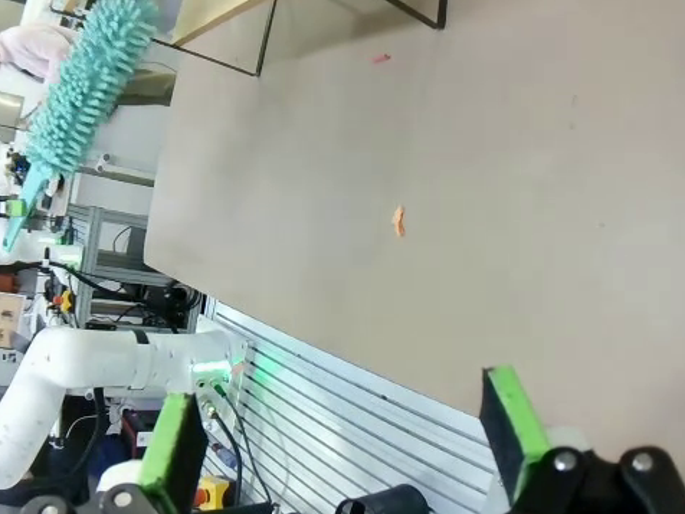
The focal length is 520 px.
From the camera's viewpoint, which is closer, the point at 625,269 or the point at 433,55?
the point at 625,269

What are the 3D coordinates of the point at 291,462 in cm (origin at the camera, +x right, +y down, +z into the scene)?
(-8.9, 36.7, 87.0)

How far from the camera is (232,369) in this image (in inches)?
40.04

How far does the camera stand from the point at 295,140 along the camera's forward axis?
71.3 centimetres

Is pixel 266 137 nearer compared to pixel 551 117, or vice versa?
pixel 551 117

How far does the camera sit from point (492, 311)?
1.457 feet

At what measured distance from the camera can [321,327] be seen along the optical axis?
62.5cm

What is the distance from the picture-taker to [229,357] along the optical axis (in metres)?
1.033

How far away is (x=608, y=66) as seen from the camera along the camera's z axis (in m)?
0.371

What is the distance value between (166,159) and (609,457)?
104.3 cm

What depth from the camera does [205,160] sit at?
3.086 ft

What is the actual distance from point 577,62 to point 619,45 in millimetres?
42

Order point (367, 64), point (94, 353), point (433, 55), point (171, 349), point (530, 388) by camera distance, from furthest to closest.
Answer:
point (171, 349) → point (94, 353) → point (367, 64) → point (433, 55) → point (530, 388)

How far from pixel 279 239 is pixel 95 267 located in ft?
5.864

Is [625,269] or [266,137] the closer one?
[625,269]

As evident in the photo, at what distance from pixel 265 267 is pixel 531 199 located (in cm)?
41.8

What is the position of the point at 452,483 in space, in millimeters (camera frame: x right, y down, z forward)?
(142, 289, 611)

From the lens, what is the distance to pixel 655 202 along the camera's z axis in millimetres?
337

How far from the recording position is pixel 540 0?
0.423m

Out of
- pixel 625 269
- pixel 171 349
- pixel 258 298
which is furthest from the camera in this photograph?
pixel 171 349

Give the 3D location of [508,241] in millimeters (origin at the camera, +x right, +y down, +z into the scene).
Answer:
(146, -13, 438)

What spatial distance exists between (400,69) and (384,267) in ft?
0.737

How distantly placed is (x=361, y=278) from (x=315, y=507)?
0.470 meters
